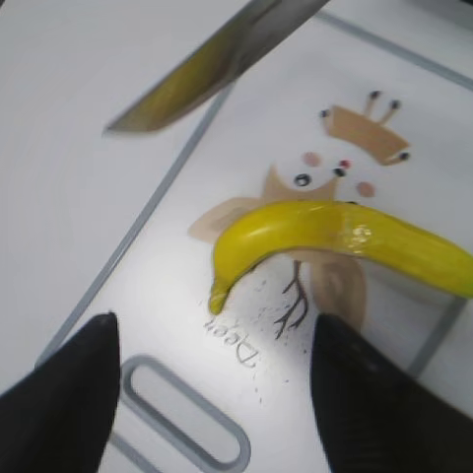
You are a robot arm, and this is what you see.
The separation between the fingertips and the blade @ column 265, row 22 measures 326 millimetres.
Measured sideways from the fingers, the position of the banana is 92 millimetres to the right.
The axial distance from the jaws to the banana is 195 millimetres.
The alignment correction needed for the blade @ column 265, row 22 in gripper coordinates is 43 millimetres to the right and 86 millimetres up.
